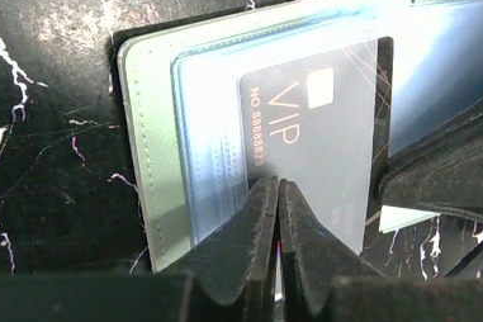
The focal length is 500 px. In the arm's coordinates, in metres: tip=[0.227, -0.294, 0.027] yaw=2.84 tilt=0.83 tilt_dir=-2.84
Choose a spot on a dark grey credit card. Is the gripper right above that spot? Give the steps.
Dark grey credit card: at (315, 132)
Spot straight below the gripper: (276, 190)
Offset right in the image ≈ 0.017 m
Offset up in the image ≈ 0.014 m
Image right, in the arm's axes = (cos(yaw), sin(yaw)) = (cos(2.84), sin(2.84)) = (-0.955, 0.297)
Image up, in the arm's axes = (-sin(yaw), cos(yaw)) = (-0.297, -0.955)
Move = offset right × image right + offset up × image up = 0.017 × (-0.955, 0.297) + 0.014 × (-0.297, -0.955) = (-0.020, -0.008) m
Target = tip + move = (0.227, -0.294) + (-0.020, -0.008) = (0.207, -0.302) m
Length of the move = √((-0.020)² + (-0.008)²) = 0.022 m
Lined up (within 0.02 m)? 0.022 ≥ 0.02, so no
